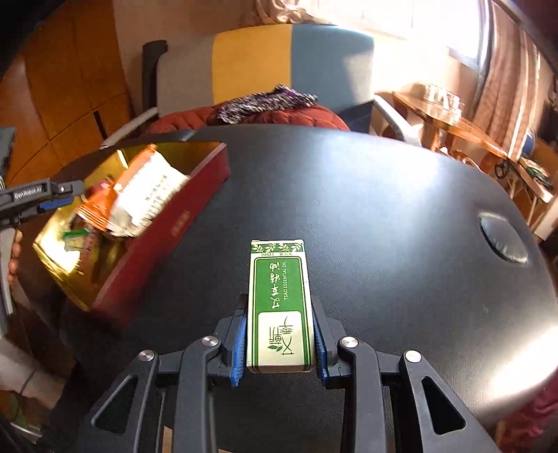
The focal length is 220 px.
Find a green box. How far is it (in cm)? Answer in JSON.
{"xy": [279, 345], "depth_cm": 8.5}
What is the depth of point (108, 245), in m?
0.227
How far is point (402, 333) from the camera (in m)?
0.159
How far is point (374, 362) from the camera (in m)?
0.064
